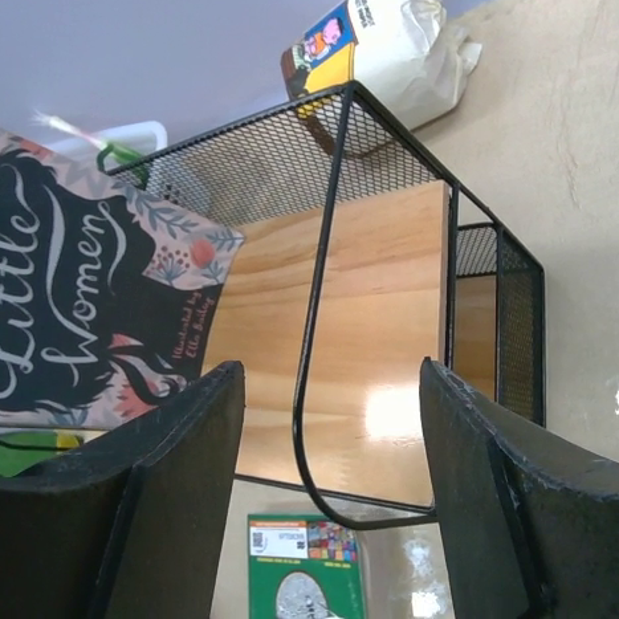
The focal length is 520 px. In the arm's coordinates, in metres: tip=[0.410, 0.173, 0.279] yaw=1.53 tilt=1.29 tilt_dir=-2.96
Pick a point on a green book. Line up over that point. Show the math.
Green book: at (304, 556)
Spot straight below the gripper: (568, 439)
Gap right in the image ≈ -0.207 m
Gap up in the image ≈ -0.083 m
Image right, in the arm's axes = (cos(yaw), sin(yaw)) = (cos(1.53), sin(1.53)) = (0.041, 0.999)
Image up, in the arm's axes = (-sin(yaw), cos(yaw)) = (-0.999, 0.041)
Move = gap right × image right + gap up × image up = -0.207 × (0.041, 0.999) + (-0.083) × (-0.999, 0.041) = (0.074, -0.210) m
New position = tip + move = (0.410, 0.173) + (0.074, -0.210) = (0.484, -0.037) m
Distance to move = √(0.074² + (-0.210)²) = 0.223 m
Already lined up (within 0.02 m)? 0.223 ≥ 0.02, so no
